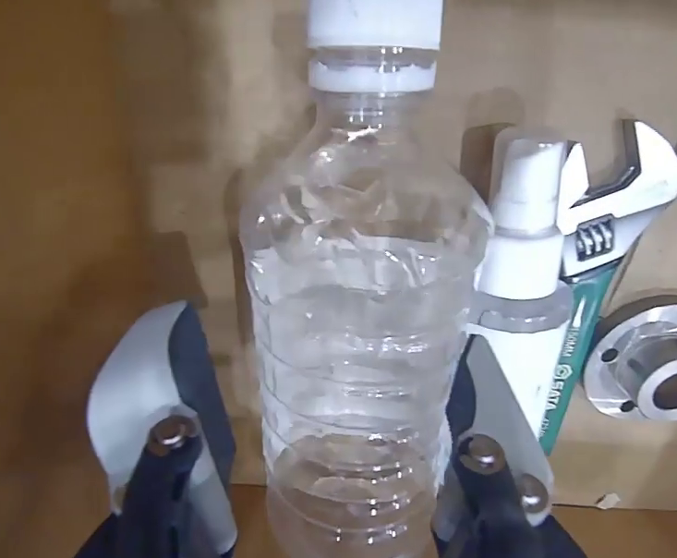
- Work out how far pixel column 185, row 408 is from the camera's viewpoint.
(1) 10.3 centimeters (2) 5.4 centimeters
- (1) 10.3 centimeters
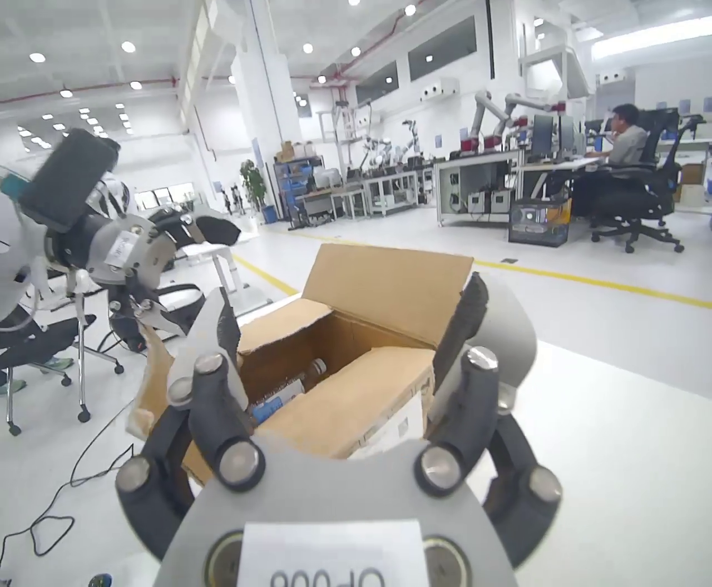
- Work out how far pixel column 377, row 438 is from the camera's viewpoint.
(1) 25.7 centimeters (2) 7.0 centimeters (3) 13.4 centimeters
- (1) 25.7 centimeters
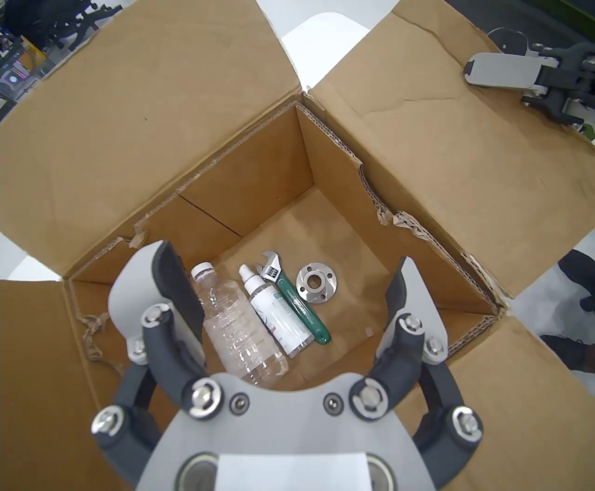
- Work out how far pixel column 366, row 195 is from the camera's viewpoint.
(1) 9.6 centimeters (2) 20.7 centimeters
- (2) 20.7 centimeters
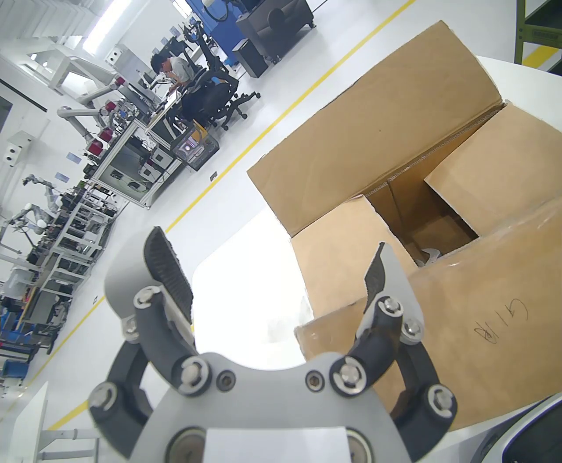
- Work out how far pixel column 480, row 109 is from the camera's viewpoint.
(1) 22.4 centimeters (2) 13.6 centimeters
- (1) 22.4 centimeters
